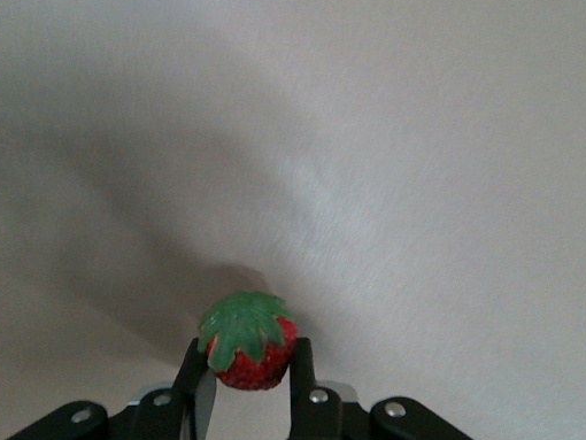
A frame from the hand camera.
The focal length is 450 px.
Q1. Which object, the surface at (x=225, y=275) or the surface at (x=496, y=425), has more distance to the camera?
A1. The surface at (x=496, y=425)

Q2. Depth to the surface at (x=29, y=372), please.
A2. Approximately 15.5 cm

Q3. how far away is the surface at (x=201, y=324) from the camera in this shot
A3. Approximately 15.3 cm

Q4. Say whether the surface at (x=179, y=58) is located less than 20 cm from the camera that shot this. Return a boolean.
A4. True

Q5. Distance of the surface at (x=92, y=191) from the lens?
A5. Approximately 15.1 cm

